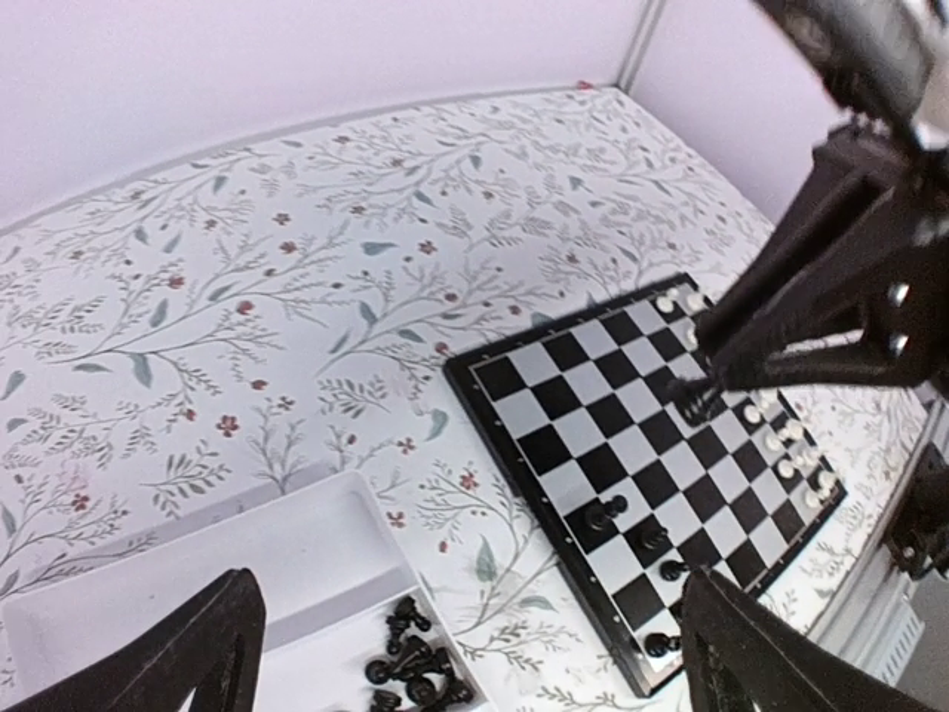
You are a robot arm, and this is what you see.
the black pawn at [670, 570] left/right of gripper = right
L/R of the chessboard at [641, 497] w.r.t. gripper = right
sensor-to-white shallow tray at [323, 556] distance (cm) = 29.2
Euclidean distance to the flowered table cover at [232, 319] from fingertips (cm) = 34.9
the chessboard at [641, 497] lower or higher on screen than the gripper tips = higher
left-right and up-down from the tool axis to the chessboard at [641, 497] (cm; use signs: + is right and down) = (12.1, 15.4)
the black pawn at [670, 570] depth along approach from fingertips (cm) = 15.0
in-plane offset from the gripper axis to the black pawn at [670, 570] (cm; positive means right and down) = (13.7, 18.3)
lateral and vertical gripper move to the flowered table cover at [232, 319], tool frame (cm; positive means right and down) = (-19.3, 5.3)
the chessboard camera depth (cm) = 33.8
